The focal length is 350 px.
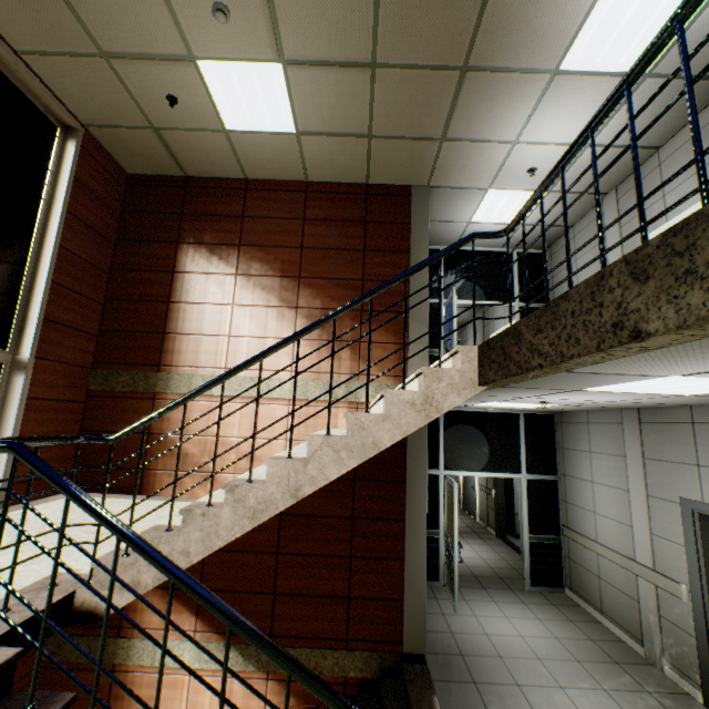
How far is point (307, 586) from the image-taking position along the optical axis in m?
4.77

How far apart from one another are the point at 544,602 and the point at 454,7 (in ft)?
27.5

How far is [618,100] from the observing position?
1.64 m

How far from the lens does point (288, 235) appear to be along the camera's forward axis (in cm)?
573

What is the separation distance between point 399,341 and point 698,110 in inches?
180

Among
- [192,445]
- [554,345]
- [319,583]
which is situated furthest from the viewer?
[192,445]

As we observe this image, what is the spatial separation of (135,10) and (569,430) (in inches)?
333

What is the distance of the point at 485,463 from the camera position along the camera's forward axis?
6.97m

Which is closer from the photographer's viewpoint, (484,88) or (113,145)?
(484,88)

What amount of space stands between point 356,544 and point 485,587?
3.42 metres

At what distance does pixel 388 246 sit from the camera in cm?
569

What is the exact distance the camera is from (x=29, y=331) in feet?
14.2

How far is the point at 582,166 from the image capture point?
17.3 ft

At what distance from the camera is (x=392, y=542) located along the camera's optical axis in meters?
4.88

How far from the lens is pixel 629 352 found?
1280mm

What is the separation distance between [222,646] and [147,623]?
1.04m

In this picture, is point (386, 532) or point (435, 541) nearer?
point (386, 532)

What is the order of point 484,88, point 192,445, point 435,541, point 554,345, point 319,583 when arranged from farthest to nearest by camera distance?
point 435,541 → point 192,445 → point 319,583 → point 484,88 → point 554,345

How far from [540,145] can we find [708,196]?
466 cm

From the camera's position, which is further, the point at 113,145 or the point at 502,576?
the point at 502,576

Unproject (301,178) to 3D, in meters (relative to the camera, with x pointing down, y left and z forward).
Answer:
(-2.89, 0.87, 5.84)

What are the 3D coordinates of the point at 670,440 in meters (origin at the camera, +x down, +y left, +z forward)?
(1.10, -4.04, 4.52)

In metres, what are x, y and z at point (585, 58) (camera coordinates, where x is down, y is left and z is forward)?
(-3.13, -2.44, 3.75)
